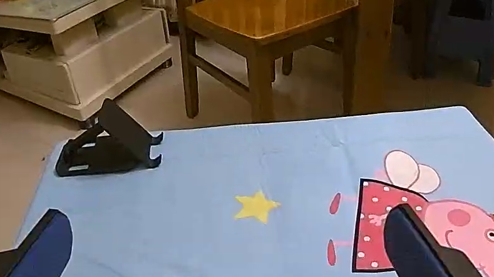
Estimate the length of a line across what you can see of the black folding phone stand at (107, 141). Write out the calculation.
Real size ≈ 9.6 cm
Endpoints: (105, 99), (110, 174)
Apparent size = √((110 - 105)² + (174 - 99)²) = 75 px
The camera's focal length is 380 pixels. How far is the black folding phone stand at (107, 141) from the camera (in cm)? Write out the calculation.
Depth = focal length · real size / apparent size = 380 · 9.6 / 75 = 48.6 cm
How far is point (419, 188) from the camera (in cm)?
39.7
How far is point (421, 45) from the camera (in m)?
1.451
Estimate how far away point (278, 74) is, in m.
1.584
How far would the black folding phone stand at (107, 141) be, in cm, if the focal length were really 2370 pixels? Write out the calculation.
Depth = focal length · real size / apparent size = 2370 · 9.6 / 75 = 303.4 cm
